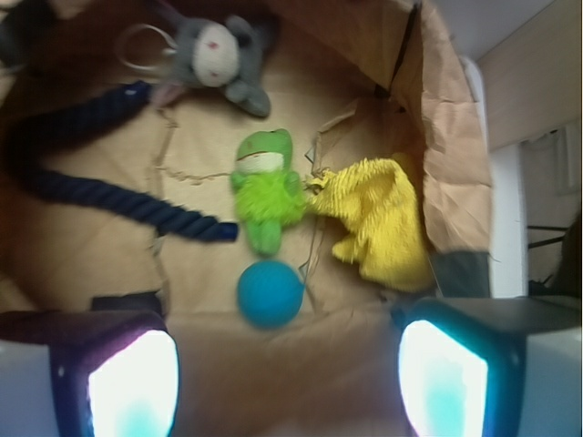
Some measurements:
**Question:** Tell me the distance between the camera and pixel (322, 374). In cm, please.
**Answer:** 19.3 centimeters.

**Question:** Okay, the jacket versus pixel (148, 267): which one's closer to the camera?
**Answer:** Not found.

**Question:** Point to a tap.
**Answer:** Tap not visible.

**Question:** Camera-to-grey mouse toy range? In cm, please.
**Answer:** 17.1 centimeters.

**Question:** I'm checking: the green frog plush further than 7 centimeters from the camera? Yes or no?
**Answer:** Yes.

